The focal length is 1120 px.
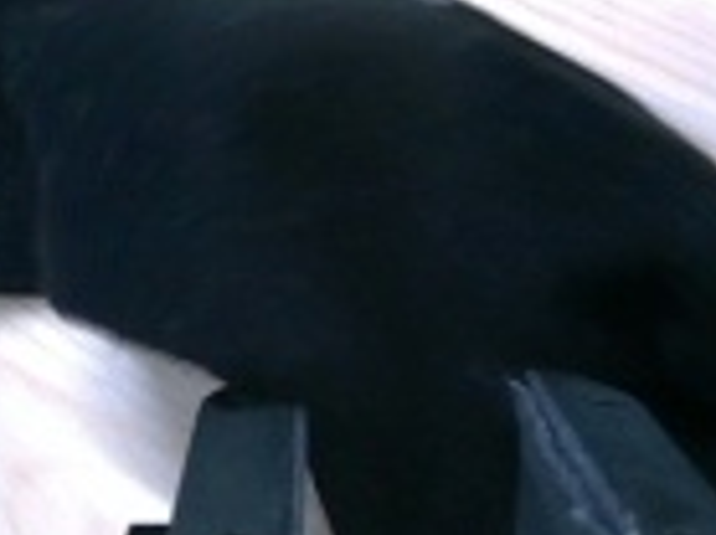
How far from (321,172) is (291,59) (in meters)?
0.018

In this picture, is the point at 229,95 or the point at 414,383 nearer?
the point at 414,383

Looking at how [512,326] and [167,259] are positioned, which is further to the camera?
[167,259]

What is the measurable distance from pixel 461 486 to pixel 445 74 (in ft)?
0.150

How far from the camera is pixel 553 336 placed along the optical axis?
0.101m

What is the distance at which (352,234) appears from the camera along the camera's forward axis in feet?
0.371

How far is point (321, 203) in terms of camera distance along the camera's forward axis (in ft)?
0.385

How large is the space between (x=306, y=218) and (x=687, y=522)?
0.186 ft

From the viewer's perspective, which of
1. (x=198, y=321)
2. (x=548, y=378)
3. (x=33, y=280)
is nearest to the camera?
(x=548, y=378)

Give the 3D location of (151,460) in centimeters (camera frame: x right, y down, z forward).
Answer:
(-2.4, 2.3, 12.9)

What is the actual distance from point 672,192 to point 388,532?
0.130ft

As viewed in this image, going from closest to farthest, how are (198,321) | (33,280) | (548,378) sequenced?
(548,378) < (198,321) < (33,280)

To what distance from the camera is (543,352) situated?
0.100 meters

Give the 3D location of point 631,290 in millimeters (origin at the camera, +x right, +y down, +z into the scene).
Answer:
(24, 2, 101)

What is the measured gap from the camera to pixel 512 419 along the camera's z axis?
9.7 centimetres

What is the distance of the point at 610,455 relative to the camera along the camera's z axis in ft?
0.269

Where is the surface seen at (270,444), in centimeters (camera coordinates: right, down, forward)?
(-0.7, 1.4, 8.7)

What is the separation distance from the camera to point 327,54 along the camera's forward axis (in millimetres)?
129

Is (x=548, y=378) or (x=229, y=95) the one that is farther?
(x=229, y=95)

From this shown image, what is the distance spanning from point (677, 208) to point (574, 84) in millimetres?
19

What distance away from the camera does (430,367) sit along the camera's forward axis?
10.2cm

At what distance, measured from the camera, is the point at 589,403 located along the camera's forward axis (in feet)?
0.302
